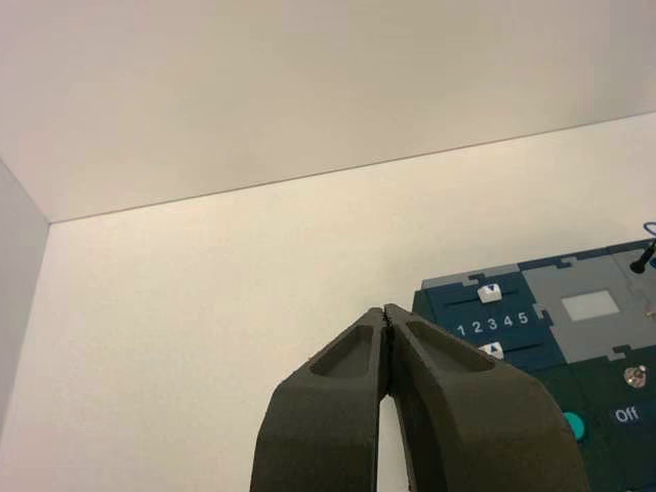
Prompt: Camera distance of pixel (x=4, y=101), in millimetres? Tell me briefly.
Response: The camera sees pixel (x=4, y=101) at a depth of 490 mm.

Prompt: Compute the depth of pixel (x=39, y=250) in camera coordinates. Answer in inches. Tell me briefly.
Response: The camera sees pixel (x=39, y=250) at a depth of 23.1 in.

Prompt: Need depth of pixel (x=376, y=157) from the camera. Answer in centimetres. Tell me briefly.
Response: The z-distance from the camera to pixel (x=376, y=157) is 65.0 cm.

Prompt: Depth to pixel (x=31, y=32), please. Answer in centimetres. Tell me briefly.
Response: Pixel (x=31, y=32) is at a depth of 44.5 cm.

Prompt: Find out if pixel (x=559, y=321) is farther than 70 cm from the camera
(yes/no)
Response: No.

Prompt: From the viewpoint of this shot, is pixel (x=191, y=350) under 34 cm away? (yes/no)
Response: No.

